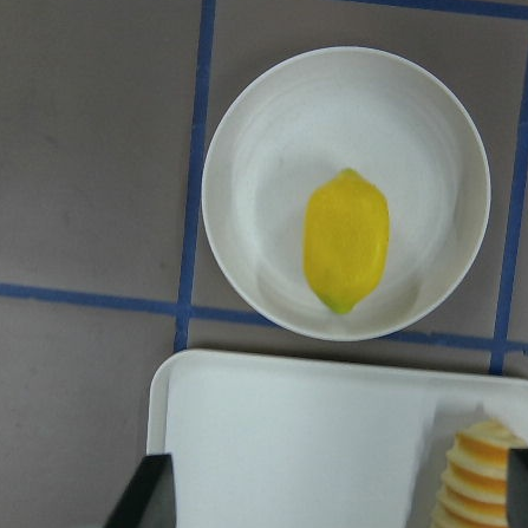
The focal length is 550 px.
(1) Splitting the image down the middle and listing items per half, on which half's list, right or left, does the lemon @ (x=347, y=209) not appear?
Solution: left
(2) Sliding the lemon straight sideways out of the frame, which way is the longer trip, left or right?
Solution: left
